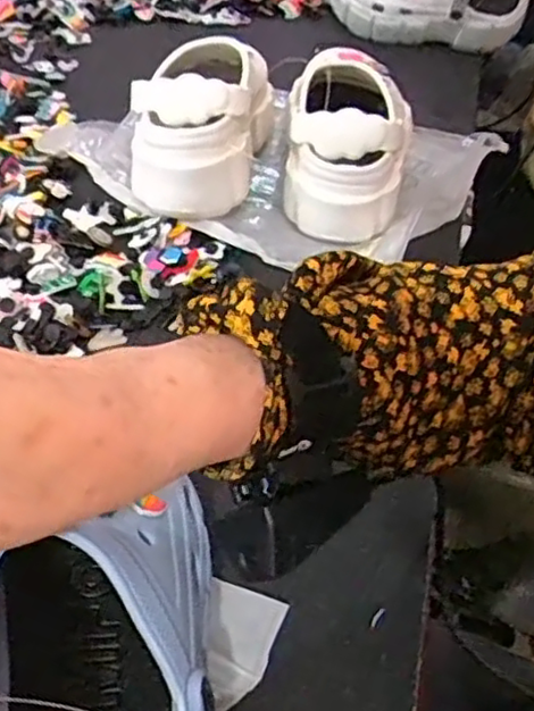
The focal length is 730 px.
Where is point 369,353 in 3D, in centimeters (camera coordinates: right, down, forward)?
(4.1, 0.0, 29.1)

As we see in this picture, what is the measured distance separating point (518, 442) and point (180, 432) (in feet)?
0.569

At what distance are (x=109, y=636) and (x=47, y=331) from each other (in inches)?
10.36

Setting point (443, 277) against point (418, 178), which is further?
point (418, 178)

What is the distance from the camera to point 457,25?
3.166ft

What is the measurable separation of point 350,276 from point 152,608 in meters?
0.164

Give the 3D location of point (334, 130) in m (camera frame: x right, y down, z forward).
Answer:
(0.054, -0.182, 0.601)

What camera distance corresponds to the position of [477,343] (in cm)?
32.2

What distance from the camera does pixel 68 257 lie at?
23.25 inches

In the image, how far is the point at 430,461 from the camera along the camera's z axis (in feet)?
1.077

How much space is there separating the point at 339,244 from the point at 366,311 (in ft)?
1.135

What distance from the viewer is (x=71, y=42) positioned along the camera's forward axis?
97.5 cm

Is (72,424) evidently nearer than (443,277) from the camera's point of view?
Yes

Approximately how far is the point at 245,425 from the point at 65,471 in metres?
0.072

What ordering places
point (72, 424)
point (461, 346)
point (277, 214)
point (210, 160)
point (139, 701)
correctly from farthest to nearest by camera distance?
point (277, 214) → point (210, 160) → point (461, 346) → point (139, 701) → point (72, 424)

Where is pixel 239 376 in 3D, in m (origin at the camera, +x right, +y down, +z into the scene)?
(-0.010, 0.008, 0.256)

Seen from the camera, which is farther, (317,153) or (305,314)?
(317,153)

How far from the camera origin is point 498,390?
0.316 meters

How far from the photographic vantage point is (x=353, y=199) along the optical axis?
61.3 cm

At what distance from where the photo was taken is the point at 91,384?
22.3cm

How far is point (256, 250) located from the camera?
0.608 m

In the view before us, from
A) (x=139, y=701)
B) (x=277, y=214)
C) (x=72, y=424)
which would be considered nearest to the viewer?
(x=72, y=424)

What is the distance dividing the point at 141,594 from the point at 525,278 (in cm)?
21.2
